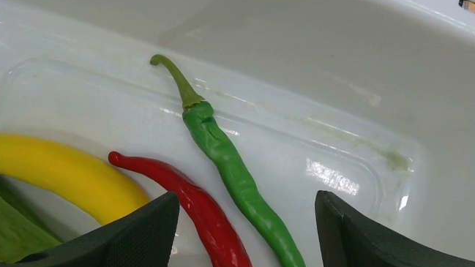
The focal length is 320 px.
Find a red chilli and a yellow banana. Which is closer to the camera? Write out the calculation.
Red chilli: pixel (219, 236), depth ~ 22.8 cm
Yellow banana: pixel (29, 158), depth ~ 20.6 cm
Depths: 20.6 < 22.8
Answer: yellow banana
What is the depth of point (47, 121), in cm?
23.6
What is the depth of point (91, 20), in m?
0.23
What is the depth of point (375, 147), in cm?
27.2
